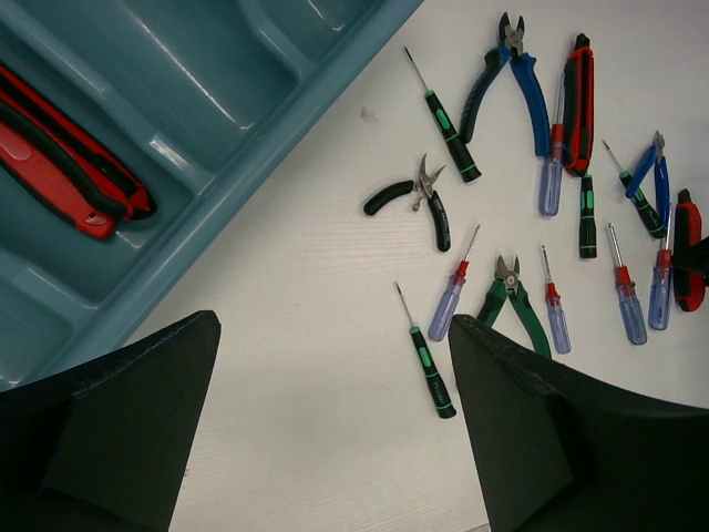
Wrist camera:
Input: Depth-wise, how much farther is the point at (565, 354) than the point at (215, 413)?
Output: The point at (565, 354) is more remote from the camera than the point at (215, 413) by 13.5 cm.
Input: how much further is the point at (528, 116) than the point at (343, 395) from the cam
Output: The depth gap between the point at (343, 395) and the farther point at (528, 116) is 6.9 cm.
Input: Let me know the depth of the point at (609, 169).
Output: From the viewpoint of this photo, the point at (609, 169) is 51.9 cm away.
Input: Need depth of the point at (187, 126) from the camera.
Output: Judging by eye, the point at (187, 126) is 34.0 cm from the camera.
